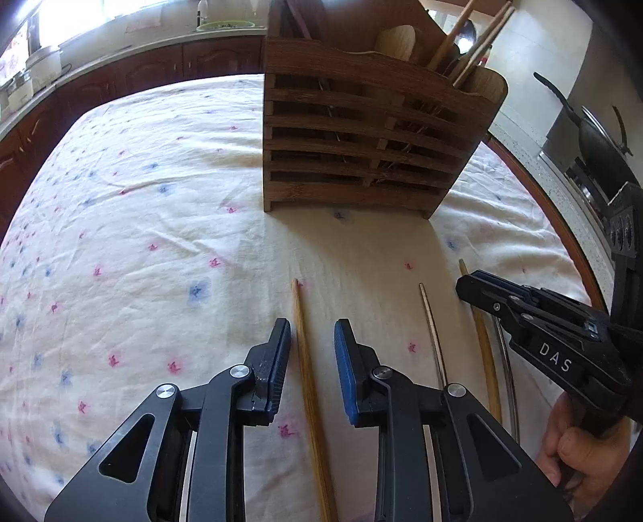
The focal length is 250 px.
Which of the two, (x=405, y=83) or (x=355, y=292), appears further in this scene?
(x=355, y=292)

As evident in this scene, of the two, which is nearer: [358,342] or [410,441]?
[410,441]

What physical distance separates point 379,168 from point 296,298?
0.098 m

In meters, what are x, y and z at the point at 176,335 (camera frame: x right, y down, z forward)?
(-0.070, 0.037, 0.113)

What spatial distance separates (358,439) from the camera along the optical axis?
0.324ft

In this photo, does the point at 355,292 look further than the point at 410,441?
Yes

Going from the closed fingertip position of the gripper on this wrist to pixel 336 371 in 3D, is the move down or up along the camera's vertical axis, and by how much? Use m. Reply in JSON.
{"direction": "down", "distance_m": 0.020}

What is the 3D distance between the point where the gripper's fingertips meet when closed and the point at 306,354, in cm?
1.5

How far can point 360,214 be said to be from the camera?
180 millimetres

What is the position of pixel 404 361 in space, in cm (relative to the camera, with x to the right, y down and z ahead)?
(5.3, 5.5, 12.5)

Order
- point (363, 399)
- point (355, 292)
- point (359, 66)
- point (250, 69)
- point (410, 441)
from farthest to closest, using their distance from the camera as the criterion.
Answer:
point (250, 69) → point (355, 292) → point (359, 66) → point (363, 399) → point (410, 441)

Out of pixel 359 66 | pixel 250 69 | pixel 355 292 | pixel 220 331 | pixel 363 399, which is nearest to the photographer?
pixel 363 399

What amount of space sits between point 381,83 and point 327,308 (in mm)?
125

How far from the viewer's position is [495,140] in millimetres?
361

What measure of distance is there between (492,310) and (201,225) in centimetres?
19.8

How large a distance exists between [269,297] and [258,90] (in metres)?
0.322

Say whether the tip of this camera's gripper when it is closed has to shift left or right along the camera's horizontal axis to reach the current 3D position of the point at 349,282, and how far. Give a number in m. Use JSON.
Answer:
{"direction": "right", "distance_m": 0.024}

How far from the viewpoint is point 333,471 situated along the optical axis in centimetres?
8.8

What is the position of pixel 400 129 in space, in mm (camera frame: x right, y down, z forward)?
(53, -78, 123)

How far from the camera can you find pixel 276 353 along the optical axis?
0.093 metres

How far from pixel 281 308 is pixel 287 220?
2.50 inches

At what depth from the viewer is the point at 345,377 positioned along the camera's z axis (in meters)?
0.084

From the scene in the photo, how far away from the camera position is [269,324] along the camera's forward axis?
0.126 meters

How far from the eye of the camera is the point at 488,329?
0.144m

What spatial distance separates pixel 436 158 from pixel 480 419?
0.155 meters

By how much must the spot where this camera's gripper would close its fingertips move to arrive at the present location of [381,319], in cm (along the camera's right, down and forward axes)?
(4.2, -0.2, 0.7)

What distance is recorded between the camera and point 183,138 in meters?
0.208
